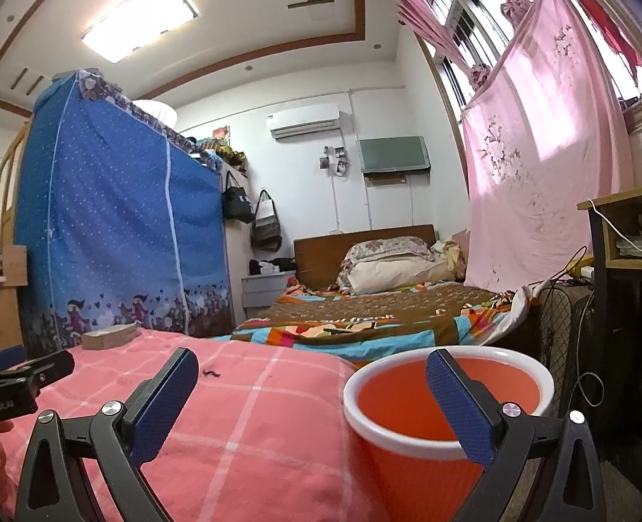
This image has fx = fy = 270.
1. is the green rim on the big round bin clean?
The bin's rim is white, not green.
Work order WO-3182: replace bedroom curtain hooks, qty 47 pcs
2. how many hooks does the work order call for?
47 pcs
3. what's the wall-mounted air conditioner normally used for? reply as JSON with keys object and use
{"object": "air conditioner", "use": "cooling the room"}
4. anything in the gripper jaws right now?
nothing, jaws are empty
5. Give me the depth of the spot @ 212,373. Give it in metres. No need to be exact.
0.3 m
